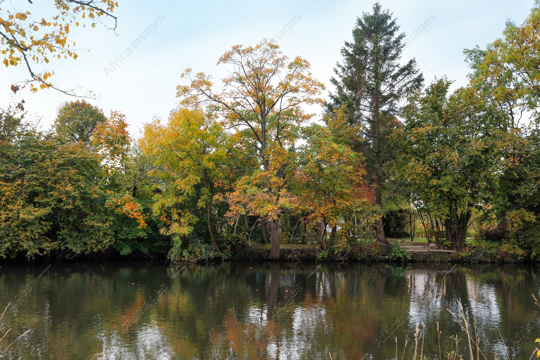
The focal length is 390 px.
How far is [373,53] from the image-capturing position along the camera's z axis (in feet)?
75.1

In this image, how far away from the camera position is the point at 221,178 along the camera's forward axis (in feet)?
74.0

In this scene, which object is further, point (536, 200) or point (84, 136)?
point (84, 136)

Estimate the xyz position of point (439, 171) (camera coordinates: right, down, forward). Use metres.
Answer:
(9.63, -0.50, 22.14)

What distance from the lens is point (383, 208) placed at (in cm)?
2142

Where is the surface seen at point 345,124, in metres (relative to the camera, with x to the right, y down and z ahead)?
(4.35, -3.22, 22.53)

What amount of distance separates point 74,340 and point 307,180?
1486 centimetres

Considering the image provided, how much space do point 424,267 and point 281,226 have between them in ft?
30.5

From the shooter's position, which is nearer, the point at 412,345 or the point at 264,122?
the point at 412,345

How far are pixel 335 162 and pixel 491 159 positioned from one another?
27.3 feet

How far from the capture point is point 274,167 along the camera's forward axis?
20344mm

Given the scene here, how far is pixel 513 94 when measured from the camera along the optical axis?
28.4 ft

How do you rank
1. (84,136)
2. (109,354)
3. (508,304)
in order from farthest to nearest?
(84,136) > (508,304) > (109,354)

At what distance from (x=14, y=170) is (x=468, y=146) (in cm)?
2299

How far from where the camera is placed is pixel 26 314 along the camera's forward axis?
9.84 meters

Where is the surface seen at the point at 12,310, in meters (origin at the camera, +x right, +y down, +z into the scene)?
(-6.78, 3.43, 10.25)

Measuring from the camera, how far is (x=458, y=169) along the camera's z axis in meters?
20.7

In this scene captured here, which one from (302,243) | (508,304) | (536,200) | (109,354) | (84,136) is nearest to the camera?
(109,354)

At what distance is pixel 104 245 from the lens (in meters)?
21.4

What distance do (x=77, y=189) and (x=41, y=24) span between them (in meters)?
17.2

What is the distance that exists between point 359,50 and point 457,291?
592 inches

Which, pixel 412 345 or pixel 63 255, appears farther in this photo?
pixel 63 255

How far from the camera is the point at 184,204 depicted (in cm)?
2266
